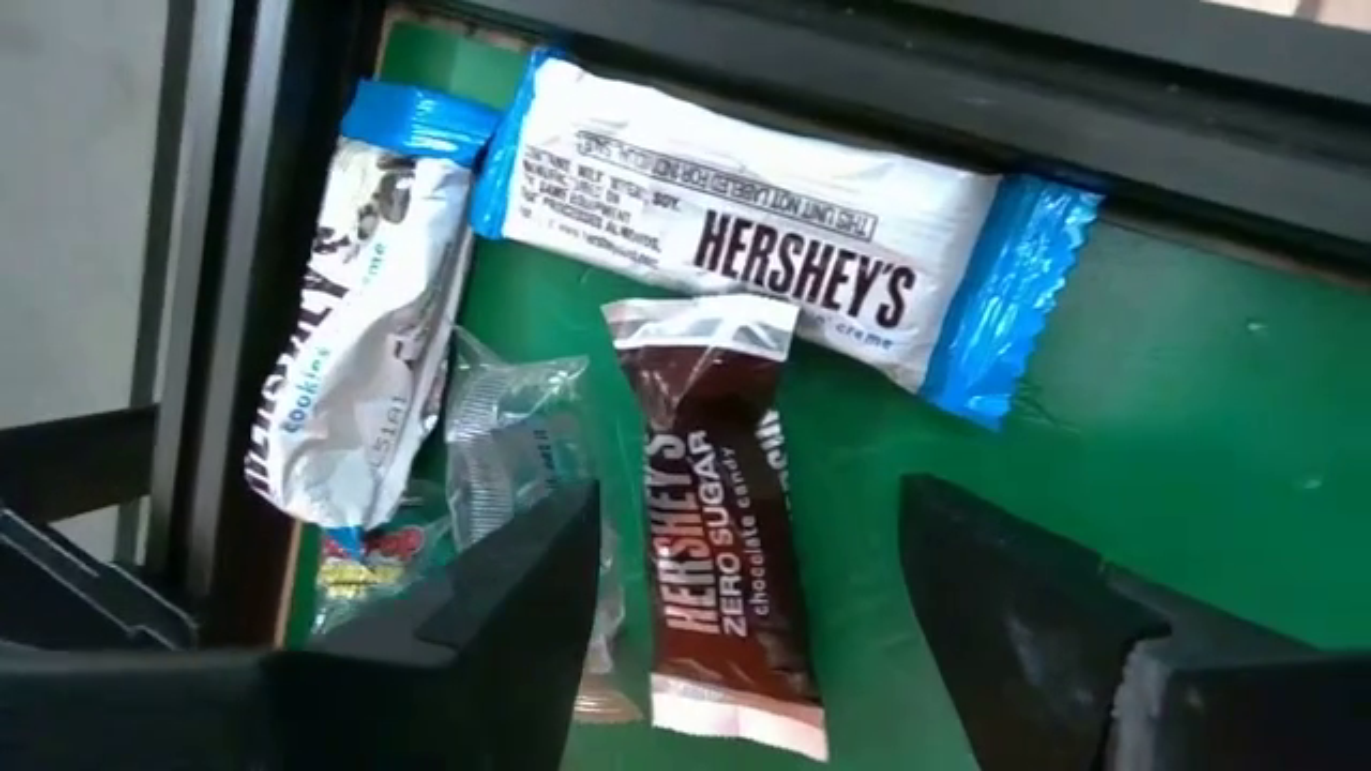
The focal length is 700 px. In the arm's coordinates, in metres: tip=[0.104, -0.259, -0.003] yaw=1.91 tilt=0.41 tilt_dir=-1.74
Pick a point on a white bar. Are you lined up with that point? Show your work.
White bar: pixel (737, 225)
Where the gripper would land: (767, 504)
Offset right in the picture ≈ -0.004 m
Offset up in the picture ≈ 0.043 m
Picture right, in the arm's axes = (cos(yaw), sin(yaw)) = (cos(1.91), sin(1.91)) = (-0.333, 0.943)
Picture up, in the arm's axes = (-sin(yaw), cos(yaw)) = (-0.943, -0.333)
Move = offset right × picture right + offset up × picture up = -0.004 × (-0.333, 0.943) + 0.043 × (-0.943, -0.333) = (-0.039, -0.018) m
New position = tip + move = (0.104, -0.259) + (-0.039, -0.018) = (0.065, -0.277) m
Distance to move = √((-0.039)² + (-0.018)²) = 0.043 m
Lined up (within 0.02 m)? 0.043 ≥ 0.02, so no
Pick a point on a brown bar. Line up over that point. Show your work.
Brown bar: pixel (718, 545)
Where the gripper would land: (767, 504)
Offset right in the picture ≈ -0.007 m
Offset up in the picture ≈ -0.007 m
Picture right, in the arm's axes = (cos(yaw), sin(yaw)) = (cos(1.91), sin(1.91)) = (-0.333, 0.943)
Picture up, in the arm's axes = (-sin(yaw), cos(yaw)) = (-0.943, -0.333)
Move = offset right × picture right + offset up × picture up = -0.007 × (-0.333, 0.943) + (-0.007) × (-0.943, -0.333) = (0.009, -0.004) m
New position = tip + move = (0.104, -0.259) + (0.009, -0.004) = (0.113, -0.263) m
Distance to move = √(0.009² + (-0.004)²) = 0.010 m
Lined up to begin with (within 0.02 m)? 0.010 < 0.02, so yes
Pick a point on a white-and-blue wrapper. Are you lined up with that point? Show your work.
White-and-blue wrapper: pixel (367, 322)
Where the gripper would land: (767, 504)
Offset right in the picture ≈ -0.072 m
Offset up in the picture ≈ 0.028 m
Picture right, in the arm's axes = (cos(yaw), sin(yaw)) = (cos(1.91), sin(1.91)) = (-0.333, 0.943)
Picture up, in the arm's axes = (-sin(yaw), cos(yaw)) = (-0.943, -0.333)
Move = offset right × picture right + offset up × picture up = -0.072 × (-0.333, 0.943) + 0.028 × (-0.943, -0.333) = (-0.002, -0.077) m
New position = tip + move = (0.104, -0.259) + (-0.002, -0.077) = (0.102, -0.336) m
Distance to move = √((-0.002)² + (-0.077)²) = 0.077 m
Lined up (within 0.02 m)? 0.077 ≥ 0.02, so no
